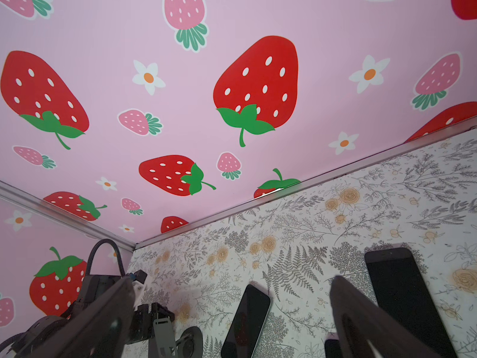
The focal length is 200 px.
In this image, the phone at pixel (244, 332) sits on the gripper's right.
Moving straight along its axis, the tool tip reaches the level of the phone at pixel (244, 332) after 18.0 centimetres.
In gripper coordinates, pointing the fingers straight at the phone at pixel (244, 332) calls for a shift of 2.5 centimetres to the right and 38.0 centimetres down.
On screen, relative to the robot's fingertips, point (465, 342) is lower.
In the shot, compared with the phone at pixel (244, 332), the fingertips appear higher.
